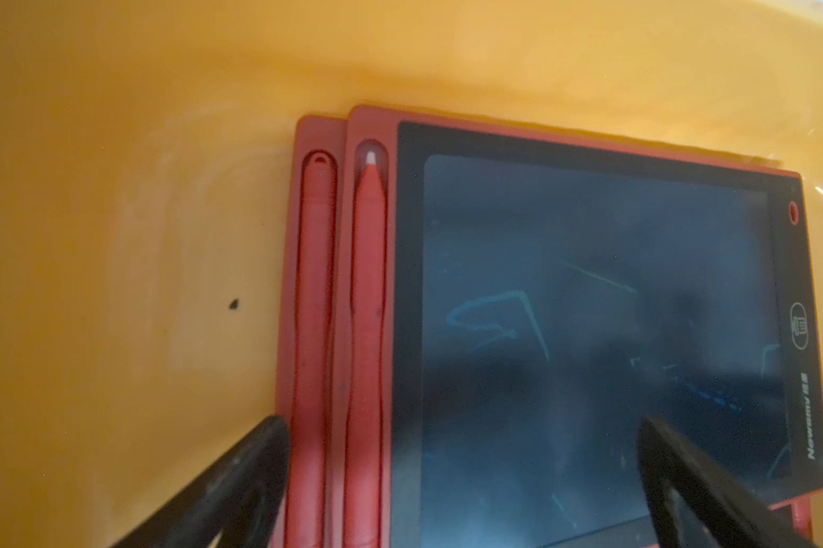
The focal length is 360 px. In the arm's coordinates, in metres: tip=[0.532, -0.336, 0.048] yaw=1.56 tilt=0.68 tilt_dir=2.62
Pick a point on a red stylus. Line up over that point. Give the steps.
Red stylus: pixel (362, 477)
Where the gripper would land: (447, 415)
Error right in the image ~ -0.025 m
Error up in the image ~ -0.012 m
Image right, in the arm's axes = (cos(yaw), sin(yaw)) = (cos(1.56), sin(1.56)) = (0.011, 1.000)
Image up, in the arm's axes = (-sin(yaw), cos(yaw)) = (-1.000, 0.011)
Move = error right * image right + error up * image up = -0.025 * (0.011, 1.000) + (-0.012) * (-1.000, 0.011) = (0.012, -0.025) m
Goal = tip + move = (0.532, -0.336) + (0.012, -0.025) = (0.544, -0.361) m
Distance to move = sqrt(0.012**2 + (-0.025)**2) = 0.028 m
Lined up before the move (within 0.02 m)? 0.028 >= 0.02, so no
